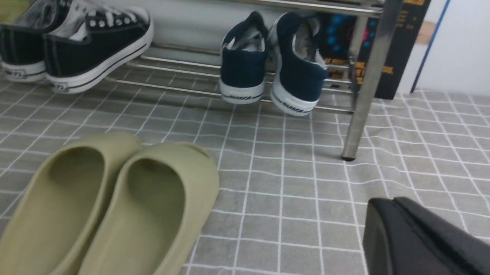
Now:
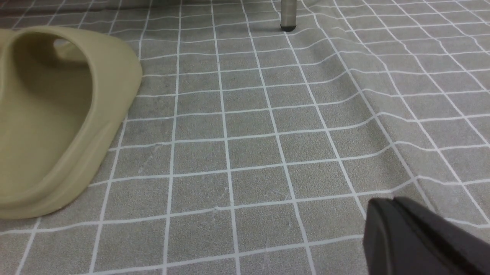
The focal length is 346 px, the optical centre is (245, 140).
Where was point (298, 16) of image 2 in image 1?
[359, 147]
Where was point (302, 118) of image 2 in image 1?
[347, 265]
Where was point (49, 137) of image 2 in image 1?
[143, 245]
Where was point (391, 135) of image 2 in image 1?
out of view
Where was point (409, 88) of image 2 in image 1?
hidden
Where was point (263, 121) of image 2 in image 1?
[313, 261]
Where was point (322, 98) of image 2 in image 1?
hidden
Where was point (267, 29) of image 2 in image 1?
[329, 155]
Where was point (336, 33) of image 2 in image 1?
[391, 174]
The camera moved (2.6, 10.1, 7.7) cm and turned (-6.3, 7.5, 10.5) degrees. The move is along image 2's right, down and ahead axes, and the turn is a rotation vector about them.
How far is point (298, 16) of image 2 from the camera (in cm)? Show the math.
In image 1: (359, 147)
Lens distortion: small
With the camera's turn undone = (359, 147) rotated by (6.3, -7.5, -10.5) degrees = (307, 93)
Disparity in y = 93 - 16 = 77 px
Pixels from centre = 93 - 140 = -47 px
Depth = (focal length * move down - pixels from centre * move ahead) / disparity = (346 * 10.1 - (-47) * 7.7) / 77 = (3494.6 - (-361.9)) / 77 = 3856.5 / 77 = 50.1 cm
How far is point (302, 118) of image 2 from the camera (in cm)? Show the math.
In image 1: (347, 265)
Lens distortion: small
With the camera's turn undone = (347, 265) rotated by (6.3, -7.5, -10.5) degrees = (314, 205)
Disparity in y = 205 - 118 = 87 px
Pixels from centre = 205 - 140 = 65 px
Depth = (focal length * move down - pixels from centre * move ahead) / disparity = (346 * 10.1 - 65 * 7.7) / 87 = (3494.6 - 500.5) / 87 = 2994.1 / 87 = 34.4 cm
